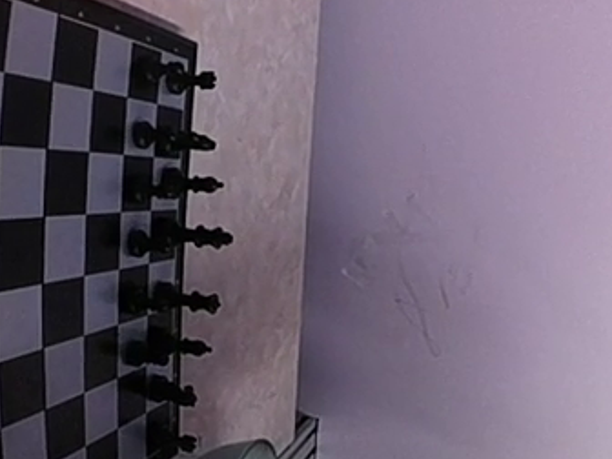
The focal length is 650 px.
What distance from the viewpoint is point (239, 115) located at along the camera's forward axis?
1.716 feet

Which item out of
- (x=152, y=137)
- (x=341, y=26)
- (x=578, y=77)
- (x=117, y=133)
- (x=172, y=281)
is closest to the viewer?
(x=117, y=133)

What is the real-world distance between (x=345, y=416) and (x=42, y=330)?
57.4 cm

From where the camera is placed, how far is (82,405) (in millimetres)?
322

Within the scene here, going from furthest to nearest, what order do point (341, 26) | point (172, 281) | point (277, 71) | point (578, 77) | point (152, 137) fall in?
point (341, 26) > point (578, 77) > point (277, 71) > point (172, 281) > point (152, 137)

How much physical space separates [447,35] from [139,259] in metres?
0.507

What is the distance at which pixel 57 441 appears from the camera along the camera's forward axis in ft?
0.985

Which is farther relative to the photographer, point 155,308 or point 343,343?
point 343,343

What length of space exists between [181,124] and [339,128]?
39.7cm

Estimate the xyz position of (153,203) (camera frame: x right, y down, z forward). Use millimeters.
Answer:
(-90, -16, 376)

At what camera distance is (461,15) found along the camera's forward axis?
2.353 ft

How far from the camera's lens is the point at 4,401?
0.263m

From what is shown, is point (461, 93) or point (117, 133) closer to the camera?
point (117, 133)

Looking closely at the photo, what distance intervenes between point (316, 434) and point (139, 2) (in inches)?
24.08

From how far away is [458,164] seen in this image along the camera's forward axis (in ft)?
2.400

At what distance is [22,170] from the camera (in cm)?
26.8

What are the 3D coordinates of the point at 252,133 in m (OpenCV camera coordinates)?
(-0.046, -0.082, 0.547)

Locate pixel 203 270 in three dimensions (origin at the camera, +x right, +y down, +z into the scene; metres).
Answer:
(-0.078, 0.031, 0.482)

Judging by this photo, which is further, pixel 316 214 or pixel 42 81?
pixel 316 214

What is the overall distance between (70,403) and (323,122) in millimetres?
537

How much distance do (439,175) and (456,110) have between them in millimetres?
79

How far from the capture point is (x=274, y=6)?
56.6 cm

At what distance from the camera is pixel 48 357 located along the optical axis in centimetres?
29.3
